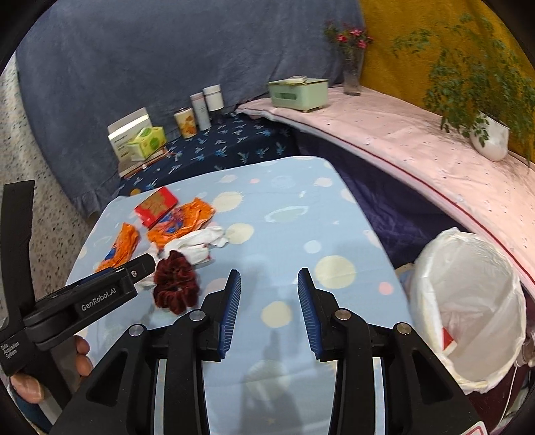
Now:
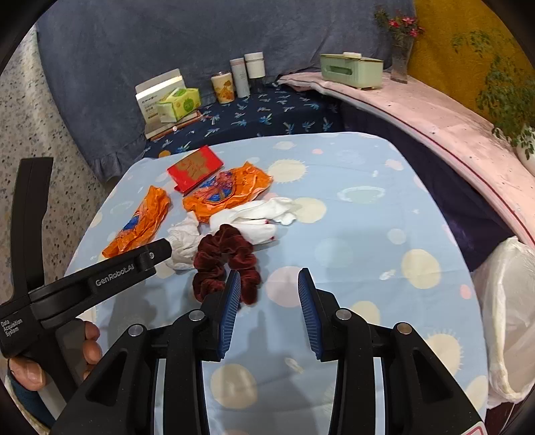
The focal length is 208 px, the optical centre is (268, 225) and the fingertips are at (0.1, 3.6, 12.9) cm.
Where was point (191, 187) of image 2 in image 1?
[154, 222]
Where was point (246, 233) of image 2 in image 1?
[188, 255]
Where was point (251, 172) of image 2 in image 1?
[195, 207]
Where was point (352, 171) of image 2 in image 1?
[282, 195]
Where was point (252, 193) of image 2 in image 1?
[196, 224]
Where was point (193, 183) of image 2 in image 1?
[154, 219]
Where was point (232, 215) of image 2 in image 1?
[179, 243]
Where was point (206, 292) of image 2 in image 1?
[162, 300]
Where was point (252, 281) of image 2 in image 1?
[191, 290]
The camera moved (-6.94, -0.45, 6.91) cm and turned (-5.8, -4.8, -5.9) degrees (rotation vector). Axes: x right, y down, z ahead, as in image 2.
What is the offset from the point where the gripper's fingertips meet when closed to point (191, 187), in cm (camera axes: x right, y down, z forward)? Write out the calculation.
Same point in image 1: (154, 222)
Lens distortion: too large to triangulate
Estimated depth ≈ 30.9 cm
Right of the camera ≈ -12.2 cm
Down from the camera ≈ -6.0 cm
From the fingertips = (right, down, depth) - fingertips = (-12.2, -6.0, 30.9) - (0.1, 3.6, 12.9) = (-12.3, -9.6, 18.0) cm
Between the fingers? no
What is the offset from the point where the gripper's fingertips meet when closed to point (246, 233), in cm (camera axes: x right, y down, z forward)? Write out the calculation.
Same point in image 1: (188, 255)
Lens distortion: too large to triangulate
Estimated depth ≈ 21.6 cm
Right of the camera = (x - centre x) · depth / focal length = (246 - 268) · 21.6 / 208 = -2.3 cm
Down from the camera = (y - centre y) · depth / focal length = (233 - 225) · 21.6 / 208 = 0.8 cm
From the fingertips = (right, down, depth) - fingertips = (-2.3, 0.8, 21.6) - (0.1, 3.6, 12.9) = (-2.4, -2.8, 8.7) cm
Between the fingers? no
